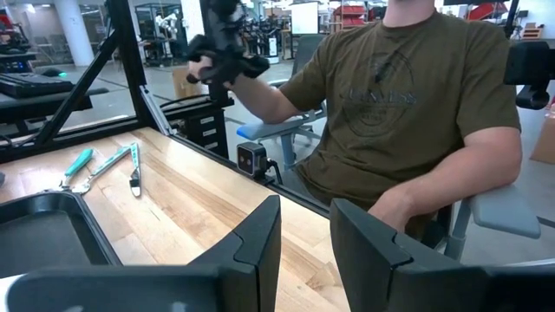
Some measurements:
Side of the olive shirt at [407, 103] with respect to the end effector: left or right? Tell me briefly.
My answer: right.
